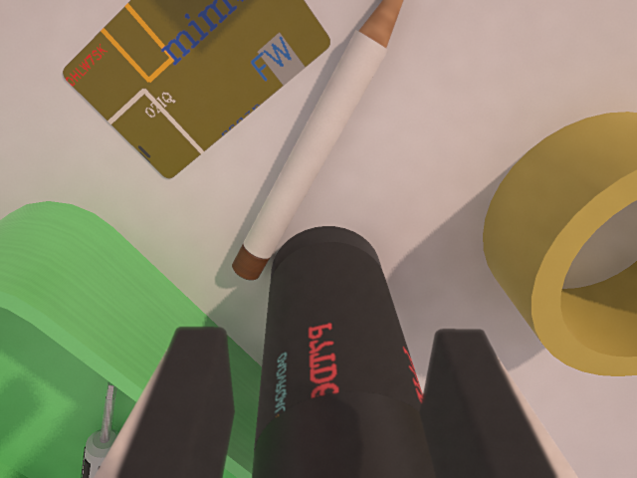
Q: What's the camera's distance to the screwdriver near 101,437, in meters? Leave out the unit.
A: 0.234
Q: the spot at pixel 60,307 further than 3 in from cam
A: yes
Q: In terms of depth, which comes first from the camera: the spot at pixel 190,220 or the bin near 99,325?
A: bin near 99,325
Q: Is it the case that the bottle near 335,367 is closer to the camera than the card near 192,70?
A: yes
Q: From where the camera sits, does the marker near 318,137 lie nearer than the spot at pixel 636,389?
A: yes
